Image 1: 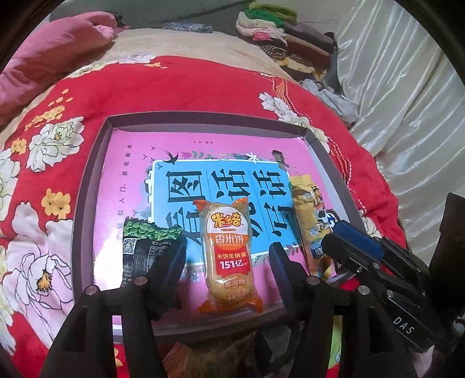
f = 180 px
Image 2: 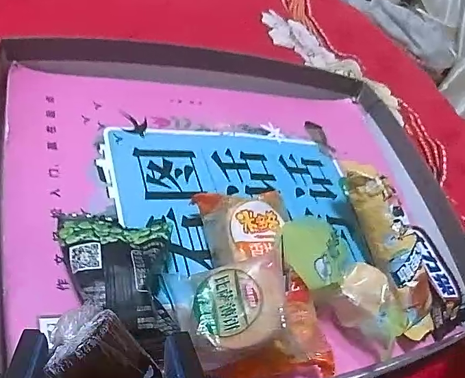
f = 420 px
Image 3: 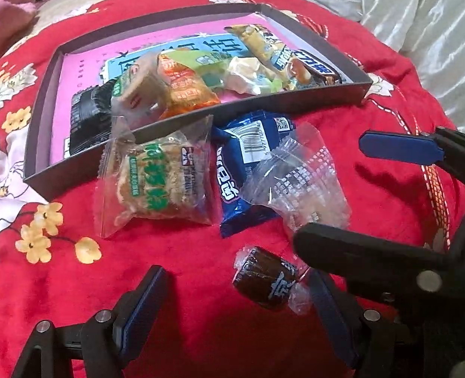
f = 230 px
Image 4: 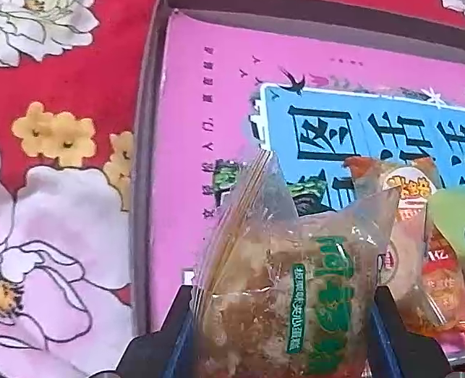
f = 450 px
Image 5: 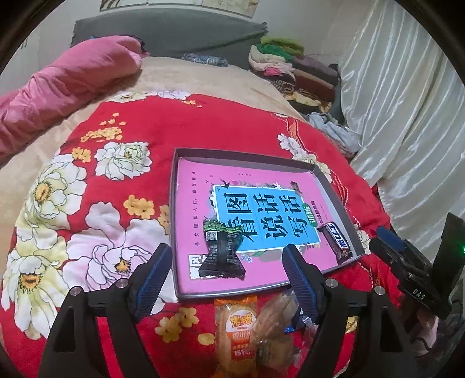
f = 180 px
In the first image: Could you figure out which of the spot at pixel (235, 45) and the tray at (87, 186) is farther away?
The spot at pixel (235, 45)
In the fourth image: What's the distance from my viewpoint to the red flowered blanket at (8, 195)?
19.4 cm
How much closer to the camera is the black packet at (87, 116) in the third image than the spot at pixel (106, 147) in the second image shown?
9.7 cm
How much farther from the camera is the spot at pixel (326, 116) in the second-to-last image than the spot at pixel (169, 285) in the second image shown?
8.5 cm
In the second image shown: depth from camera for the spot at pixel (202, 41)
36.8 cm
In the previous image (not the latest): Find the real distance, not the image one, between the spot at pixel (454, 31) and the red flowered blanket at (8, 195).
31.4 cm
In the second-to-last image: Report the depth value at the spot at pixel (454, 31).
29.2 cm
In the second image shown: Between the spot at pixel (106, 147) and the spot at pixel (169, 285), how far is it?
10.1 cm
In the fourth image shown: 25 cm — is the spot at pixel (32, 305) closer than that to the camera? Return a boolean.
True
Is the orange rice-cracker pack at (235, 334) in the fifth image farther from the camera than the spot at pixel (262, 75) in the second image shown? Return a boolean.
False
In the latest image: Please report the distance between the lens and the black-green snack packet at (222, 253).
19.0 cm
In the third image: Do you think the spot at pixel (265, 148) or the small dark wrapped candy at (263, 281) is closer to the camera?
The small dark wrapped candy at (263, 281)
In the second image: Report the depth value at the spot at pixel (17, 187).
18.8 cm
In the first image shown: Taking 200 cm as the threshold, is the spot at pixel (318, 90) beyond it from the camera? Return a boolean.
False
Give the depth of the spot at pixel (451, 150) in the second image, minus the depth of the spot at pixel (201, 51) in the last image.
-95.2 cm
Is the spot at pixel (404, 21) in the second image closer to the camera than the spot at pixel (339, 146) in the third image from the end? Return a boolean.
False
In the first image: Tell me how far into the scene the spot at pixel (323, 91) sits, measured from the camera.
113.1 cm
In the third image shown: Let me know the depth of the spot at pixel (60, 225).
11.1 cm
